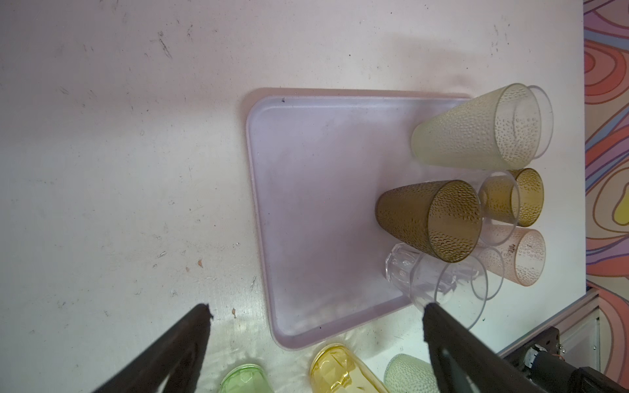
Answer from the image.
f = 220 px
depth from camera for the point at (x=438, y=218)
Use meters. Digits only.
0.213

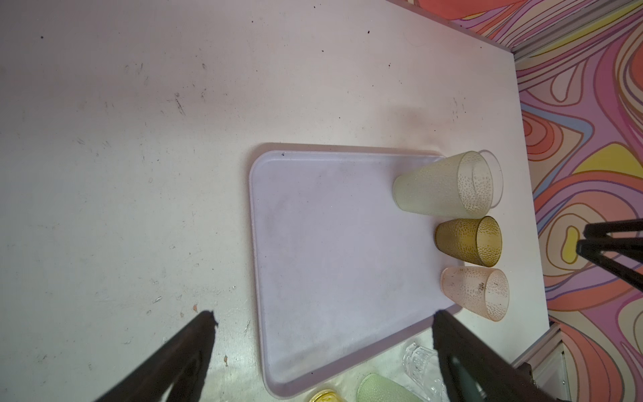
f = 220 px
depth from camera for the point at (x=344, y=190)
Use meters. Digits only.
0.321

